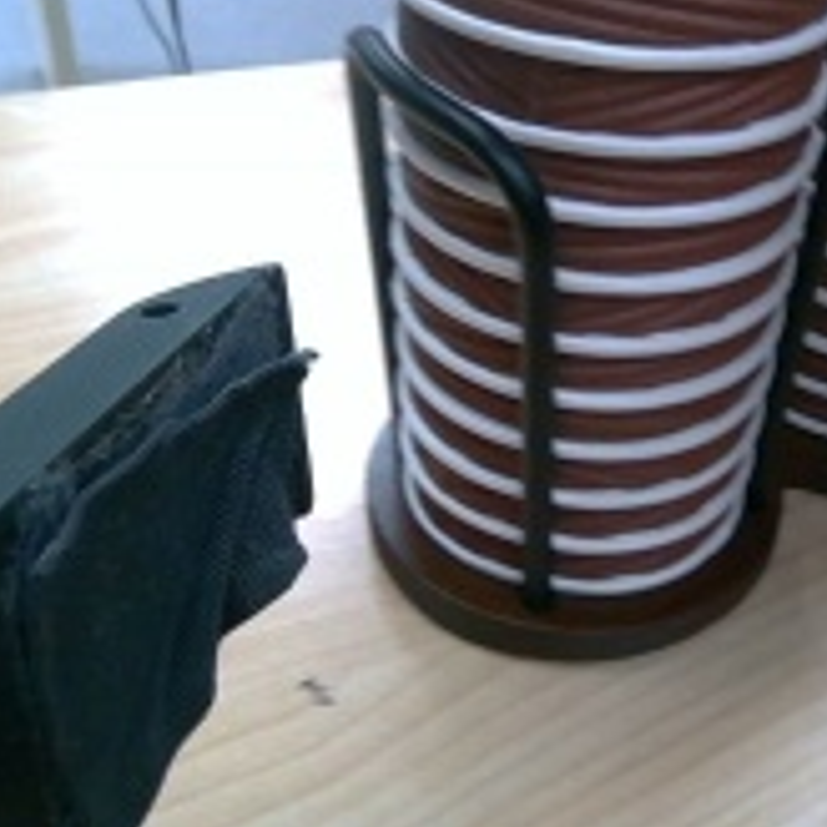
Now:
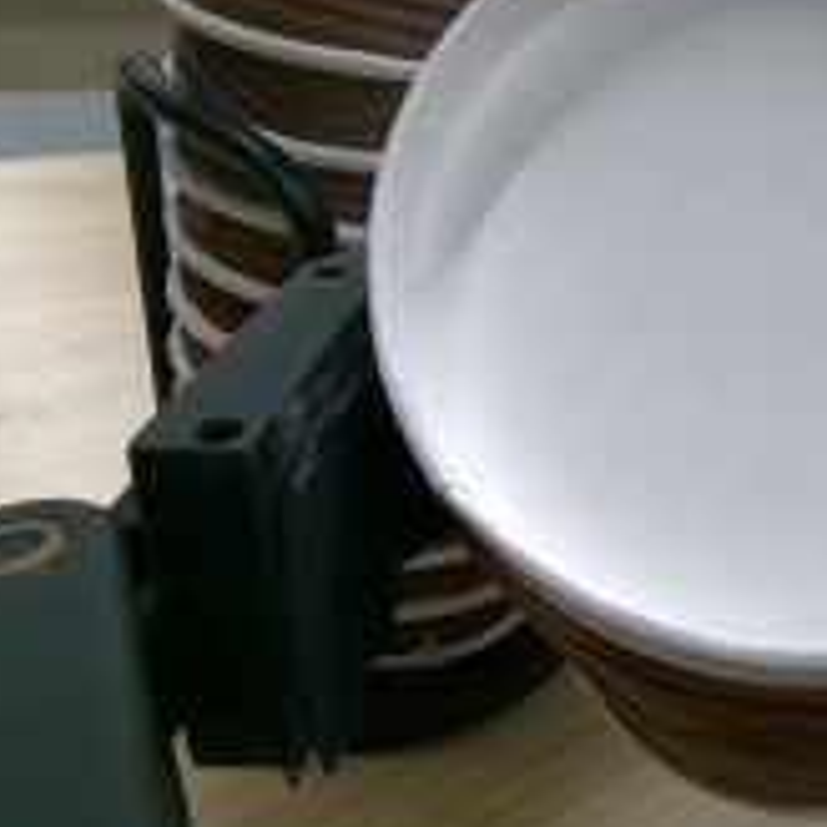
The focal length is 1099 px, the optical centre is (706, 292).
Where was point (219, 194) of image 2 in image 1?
[438, 163]
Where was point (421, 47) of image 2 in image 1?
[639, 35]
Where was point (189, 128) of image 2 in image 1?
[410, 105]
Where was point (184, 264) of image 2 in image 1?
[405, 219]
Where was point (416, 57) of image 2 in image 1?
[633, 44]
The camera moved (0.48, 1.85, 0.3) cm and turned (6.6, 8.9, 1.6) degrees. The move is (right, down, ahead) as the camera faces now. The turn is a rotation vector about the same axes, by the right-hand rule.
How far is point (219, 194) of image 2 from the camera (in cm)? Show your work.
Match in image 1: (438, 163)
Lens distortion: small
Corrected for the turn = (438, 163) rotated by (-6.6, -8.9, -1.6) degrees = (249, 297)
Parallax in y = 297 − 194 = 103 px
Pixels from centre = 297 − 292 = 5 px
Depth = (focal length × move down − pixels from centre × move ahead) / parallax = (1099 × 1.85 − 5 × 0.3) / 103 = (2033.15 − 1.5) / 103 = 2031.65 / 103 = 19.7 cm
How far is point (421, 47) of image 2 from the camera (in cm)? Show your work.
Match in image 1: (639, 35)
Lens distortion: small
Corrected for the turn = (639, 35) rotated by (-6.6, -8.9, -1.6) degrees = (462, 166)
Parallax in y = 166 − 47 = 119 px
Pixels from centre = 166 − 292 = -126 px
Depth = (focal length × move down − pixels from centre × move ahead) / parallax = (1099 × 1.85 − (-126) × 0.3) / 119 = (2033.15 − (-37.8)) / 119 = 2070.95 / 119 = 17.4 cm
